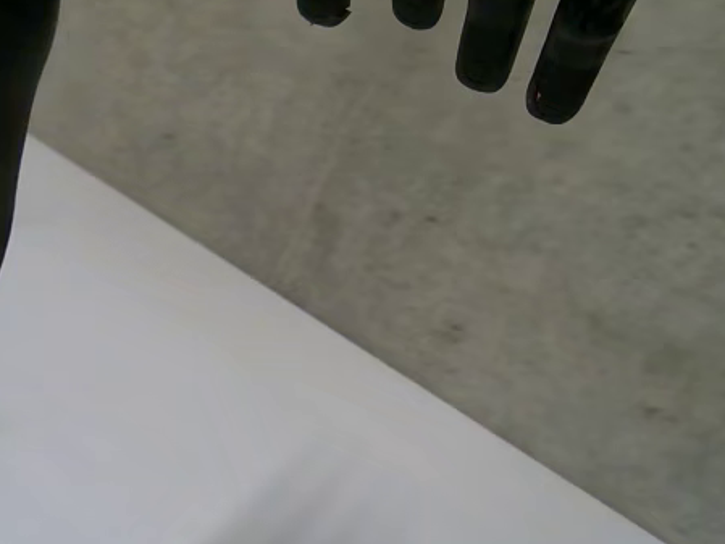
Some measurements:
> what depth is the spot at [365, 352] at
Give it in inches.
28.6 in.
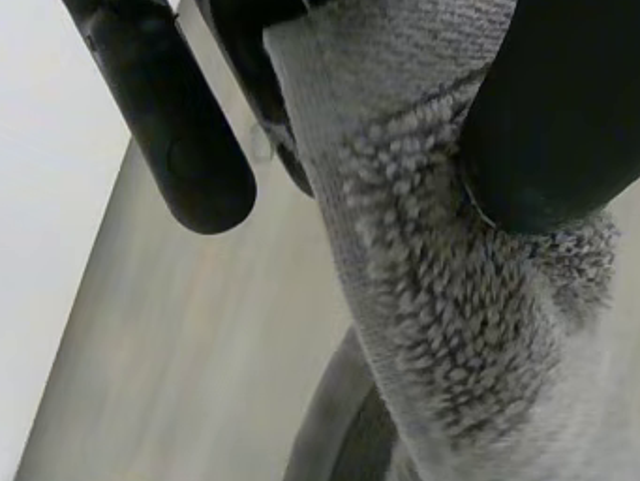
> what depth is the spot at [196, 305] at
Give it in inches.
25.1 in.
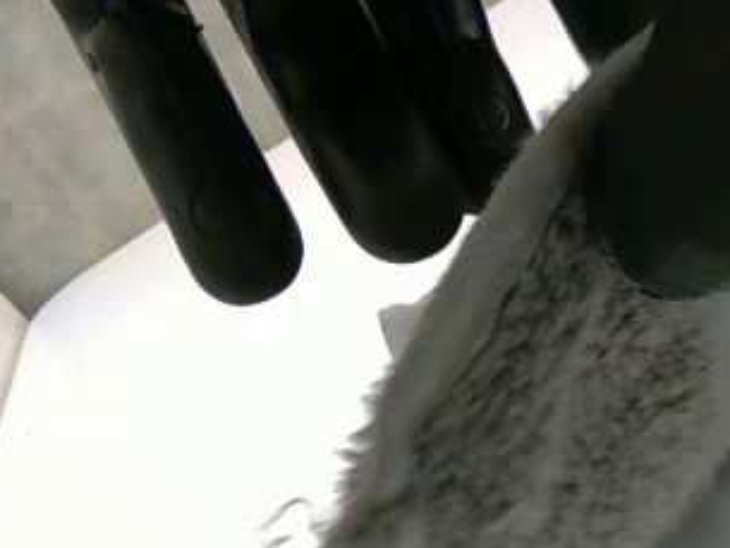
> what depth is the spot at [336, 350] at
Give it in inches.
18.8 in.
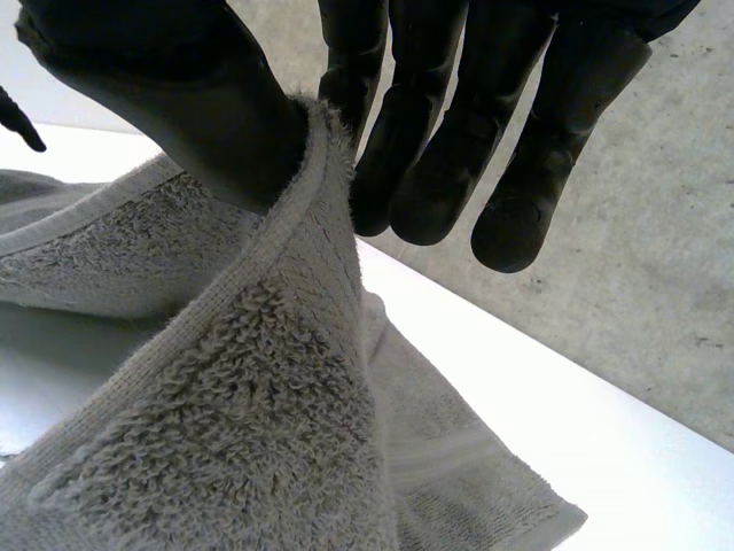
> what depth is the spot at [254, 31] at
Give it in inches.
32.9 in.
